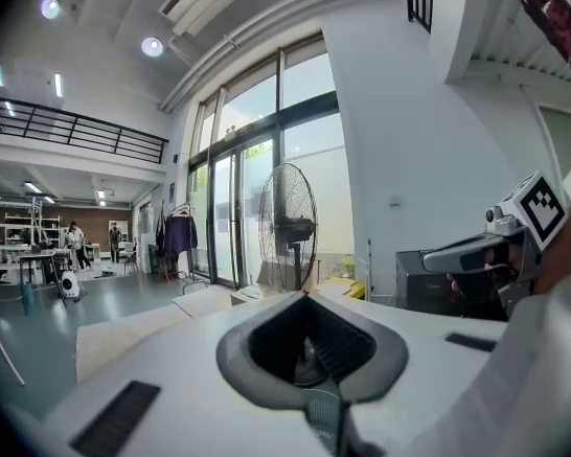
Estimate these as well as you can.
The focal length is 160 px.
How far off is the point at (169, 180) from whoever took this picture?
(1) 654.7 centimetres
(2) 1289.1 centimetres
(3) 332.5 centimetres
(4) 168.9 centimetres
3
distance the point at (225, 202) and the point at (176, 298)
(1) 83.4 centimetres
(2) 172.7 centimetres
2
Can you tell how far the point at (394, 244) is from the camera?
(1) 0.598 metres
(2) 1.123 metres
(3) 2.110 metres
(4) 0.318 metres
2
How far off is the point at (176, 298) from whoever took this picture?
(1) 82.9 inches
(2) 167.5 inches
1
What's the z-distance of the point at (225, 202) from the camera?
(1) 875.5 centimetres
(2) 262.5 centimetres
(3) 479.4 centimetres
2
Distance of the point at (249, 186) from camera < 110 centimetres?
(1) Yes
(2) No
2
